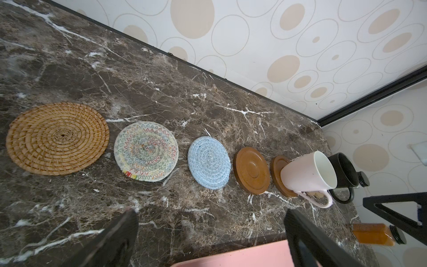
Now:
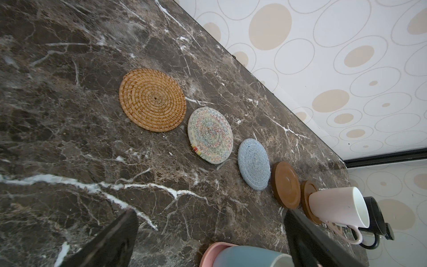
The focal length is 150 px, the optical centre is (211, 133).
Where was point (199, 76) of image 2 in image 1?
[123, 90]
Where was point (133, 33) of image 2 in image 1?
[19, 68]
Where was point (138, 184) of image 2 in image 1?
[55, 242]
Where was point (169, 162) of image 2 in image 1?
[96, 200]
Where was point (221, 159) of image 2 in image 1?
[165, 173]
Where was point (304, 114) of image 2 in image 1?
[264, 89]
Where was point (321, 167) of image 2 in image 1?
[292, 137]
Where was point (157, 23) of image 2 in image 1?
[53, 47]
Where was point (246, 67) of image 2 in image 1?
[188, 60]
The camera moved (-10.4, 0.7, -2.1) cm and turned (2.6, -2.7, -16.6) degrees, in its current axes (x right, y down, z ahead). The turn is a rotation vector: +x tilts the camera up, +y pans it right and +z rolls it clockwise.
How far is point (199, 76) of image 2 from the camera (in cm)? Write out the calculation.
Match in image 1: (123, 90)
Lens distortion: small
Corrected for the turn = (123, 90) rotated by (-2.6, 2.7, 16.6) degrees = (148, 77)
Disparity in x = 148 − 199 = -51 px
Pixels from centre = 148 − 211 = -63 px
Depth = (focal length × move right − pixels from centre × move ahead) / disparity = (150 × (-10.4) − (-63) × (-2.1)) / (-51) = (-1560 − 132.3) / (-51) = -1692.3 / (-51) = 33.2 cm
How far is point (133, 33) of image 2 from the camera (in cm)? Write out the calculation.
Match in image 1: (19, 68)
Lens distortion: small, but non-square pixels can throw off triangulation
Estimated depth ≈ 26.5 cm
